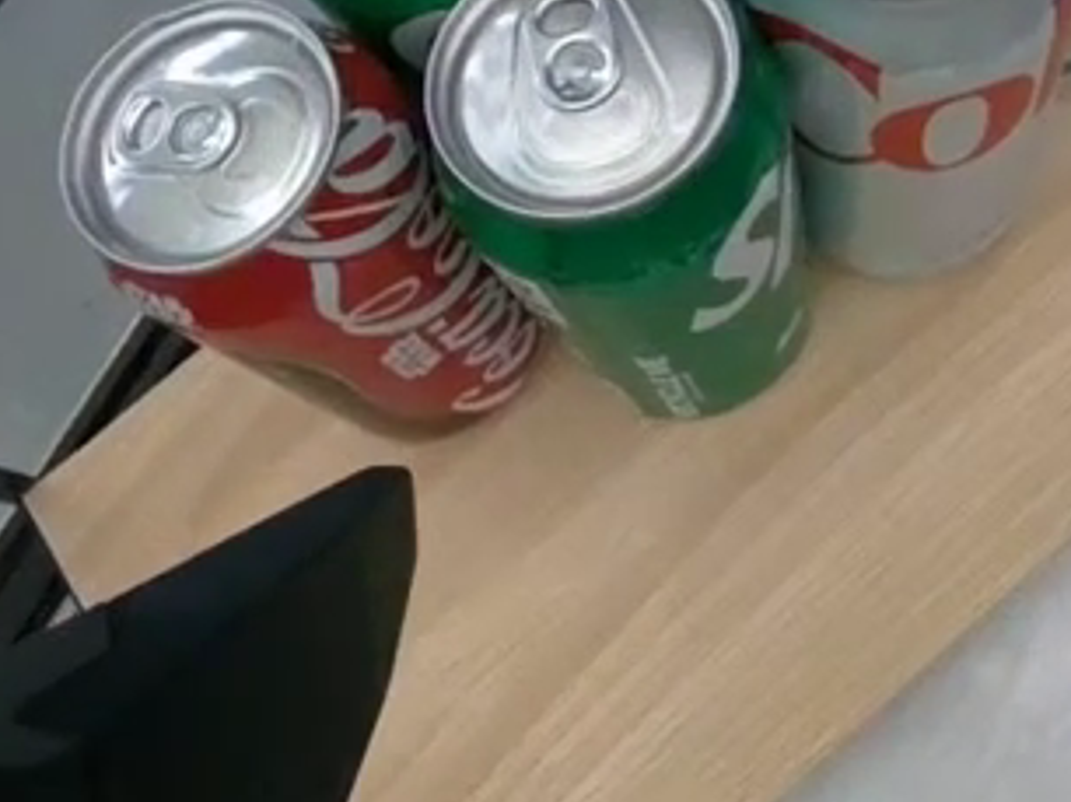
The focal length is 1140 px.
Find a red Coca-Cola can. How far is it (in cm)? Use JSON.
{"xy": [257, 211], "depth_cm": 19.2}
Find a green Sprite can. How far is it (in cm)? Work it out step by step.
Location: (607, 96)
Endpoints: (504, 278), (775, 67)
Size in the image = √((775 - 504)² + (278 - 67)²) = 343 px
Actual size ≈ 5.9 cm
Distance = focal length · actual size / size in the image = 1140 · 5.9 / 343 = 19.6 cm
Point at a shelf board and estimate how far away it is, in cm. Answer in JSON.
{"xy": [698, 583], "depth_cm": 27.6}
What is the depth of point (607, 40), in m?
0.187
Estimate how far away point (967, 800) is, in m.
0.291
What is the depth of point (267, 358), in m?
0.220
